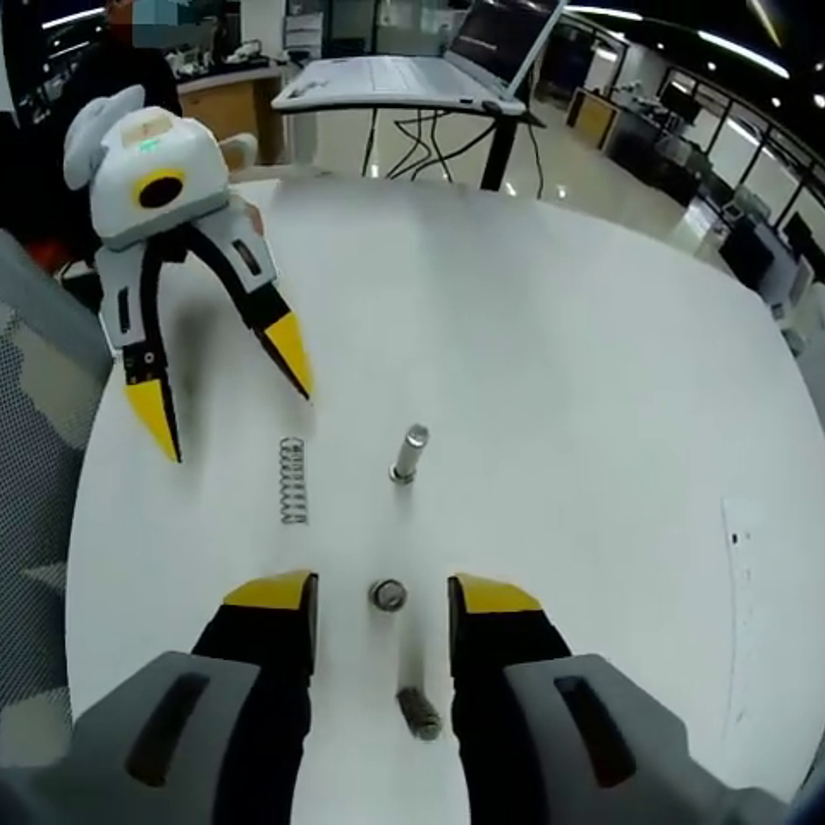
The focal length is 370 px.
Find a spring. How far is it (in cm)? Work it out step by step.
Position in the image: (294, 480)
Opposite edges: (291, 437), (294, 523)
Span in the image = √((294 - 291)² + (523 - 437)²) = 86 px
Actual span ≈ 5.6 cm
Distance = focal length × actual span / span in the image = 370 × 5.6 / 86 = 24.1 cm
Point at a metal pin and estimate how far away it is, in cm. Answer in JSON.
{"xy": [404, 468], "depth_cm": 21.3}
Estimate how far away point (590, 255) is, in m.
0.374
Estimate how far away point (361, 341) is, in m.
0.279
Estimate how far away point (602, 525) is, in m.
0.222
